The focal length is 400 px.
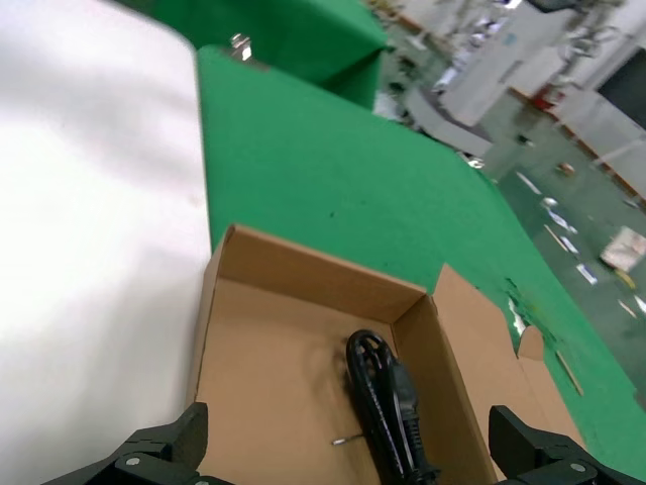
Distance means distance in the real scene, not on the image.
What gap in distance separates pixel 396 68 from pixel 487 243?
411.8cm

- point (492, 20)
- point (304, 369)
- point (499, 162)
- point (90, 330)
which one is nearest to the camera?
point (90, 330)

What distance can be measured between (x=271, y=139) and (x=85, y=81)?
19.1 centimetres

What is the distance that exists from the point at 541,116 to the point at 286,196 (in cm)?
767.4

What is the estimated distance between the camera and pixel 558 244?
10.620 ft

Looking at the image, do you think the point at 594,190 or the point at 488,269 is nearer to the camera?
the point at 488,269

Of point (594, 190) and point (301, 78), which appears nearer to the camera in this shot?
point (301, 78)

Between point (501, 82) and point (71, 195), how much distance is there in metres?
3.134

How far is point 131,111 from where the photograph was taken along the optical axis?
0.367 meters

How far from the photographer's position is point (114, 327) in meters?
0.230

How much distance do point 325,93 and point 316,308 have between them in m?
0.446

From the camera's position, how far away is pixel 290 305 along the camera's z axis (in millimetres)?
311

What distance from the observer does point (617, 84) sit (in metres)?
5.982

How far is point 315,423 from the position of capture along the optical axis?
0.849ft

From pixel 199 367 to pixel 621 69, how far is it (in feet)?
25.467

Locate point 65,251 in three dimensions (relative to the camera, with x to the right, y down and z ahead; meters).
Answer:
(-0.162, 0.004, 0.244)

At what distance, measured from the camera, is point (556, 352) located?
19.57 inches

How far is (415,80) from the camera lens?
14.086ft

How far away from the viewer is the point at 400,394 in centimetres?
27.3

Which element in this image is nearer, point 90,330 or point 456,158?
point 90,330

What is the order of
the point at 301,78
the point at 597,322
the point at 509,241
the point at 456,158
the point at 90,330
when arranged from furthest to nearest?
the point at 597,322 → the point at 301,78 → the point at 456,158 → the point at 509,241 → the point at 90,330

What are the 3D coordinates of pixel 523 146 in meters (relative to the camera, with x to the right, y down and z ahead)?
(2.499, -1.250, 4.954)

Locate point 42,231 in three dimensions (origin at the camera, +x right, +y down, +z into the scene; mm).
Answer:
(-177, -8, 245)
